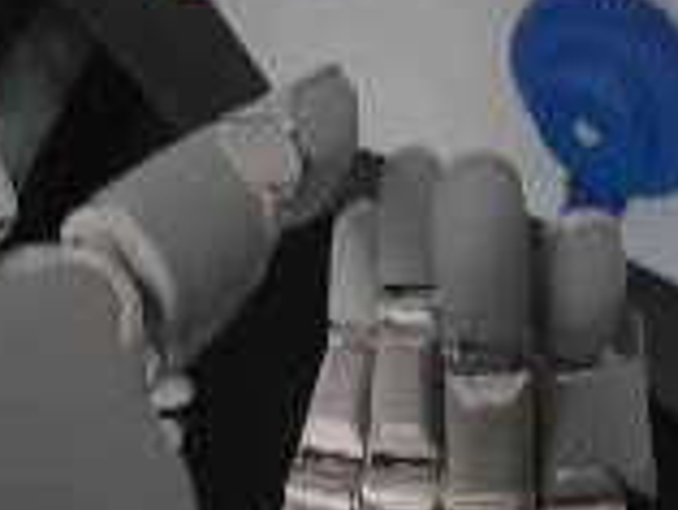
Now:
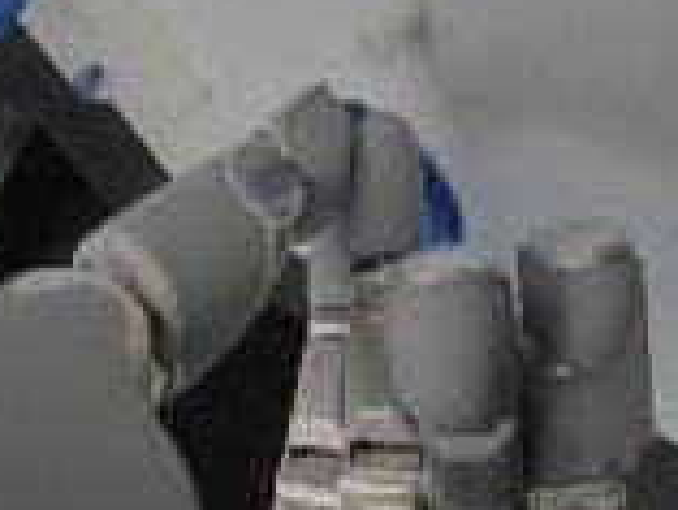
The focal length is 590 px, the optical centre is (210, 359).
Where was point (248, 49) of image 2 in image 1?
out of view
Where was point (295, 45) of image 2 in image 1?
out of view
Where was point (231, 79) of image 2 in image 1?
out of view
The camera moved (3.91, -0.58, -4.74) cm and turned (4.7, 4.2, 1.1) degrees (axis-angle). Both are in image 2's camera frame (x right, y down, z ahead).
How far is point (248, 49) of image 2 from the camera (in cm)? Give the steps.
Same point in image 1: out of view, so can't triangulate
Depth ≈ 20.6 cm
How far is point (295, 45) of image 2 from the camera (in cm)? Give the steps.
Same point in image 1: out of view, so can't triangulate
Depth ≈ 18.2 cm
